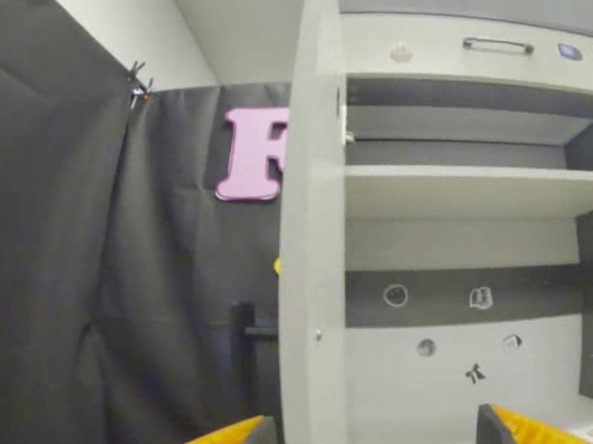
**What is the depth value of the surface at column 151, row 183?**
Around 50.9 cm.

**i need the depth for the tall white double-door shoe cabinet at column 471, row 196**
Around 27.9 cm.

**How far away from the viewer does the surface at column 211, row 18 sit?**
Depth: 107.3 cm.

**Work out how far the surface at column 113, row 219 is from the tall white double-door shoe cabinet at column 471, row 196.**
44.7 cm or so.

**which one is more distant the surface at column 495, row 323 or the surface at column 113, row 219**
The surface at column 113, row 219 is the farther one.

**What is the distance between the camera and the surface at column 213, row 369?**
It's about 43.7 cm away.

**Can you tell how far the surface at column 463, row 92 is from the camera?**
Depth: 26.2 cm.

